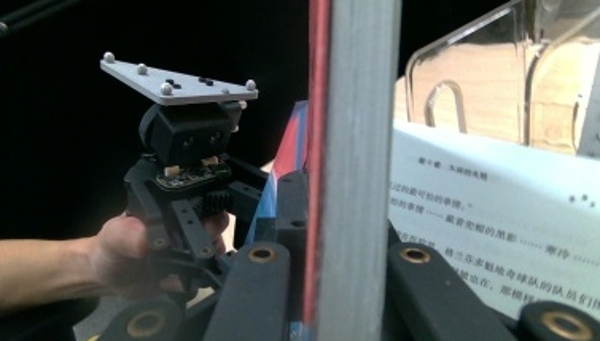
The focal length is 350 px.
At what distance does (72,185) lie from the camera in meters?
1.201

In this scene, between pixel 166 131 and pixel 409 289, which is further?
pixel 166 131

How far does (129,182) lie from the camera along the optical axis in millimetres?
200

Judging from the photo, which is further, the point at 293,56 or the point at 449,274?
the point at 293,56

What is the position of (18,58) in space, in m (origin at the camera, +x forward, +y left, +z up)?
(0.965, 0.808, 0.322)

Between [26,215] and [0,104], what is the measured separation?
417 millimetres

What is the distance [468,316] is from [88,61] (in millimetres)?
1246

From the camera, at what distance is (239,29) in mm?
1107

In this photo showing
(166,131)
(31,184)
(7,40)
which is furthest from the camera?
(31,184)

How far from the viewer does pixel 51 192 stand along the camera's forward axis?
1.184m

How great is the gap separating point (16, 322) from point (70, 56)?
94.4cm

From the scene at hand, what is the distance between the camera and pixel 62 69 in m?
1.022

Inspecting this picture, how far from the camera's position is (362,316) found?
59mm

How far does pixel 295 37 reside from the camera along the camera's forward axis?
1.144 meters

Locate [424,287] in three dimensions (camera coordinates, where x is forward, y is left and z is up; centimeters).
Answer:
(6.3, -2.2, -2.1)

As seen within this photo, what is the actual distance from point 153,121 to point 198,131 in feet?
0.083

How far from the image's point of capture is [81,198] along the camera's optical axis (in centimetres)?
123.7
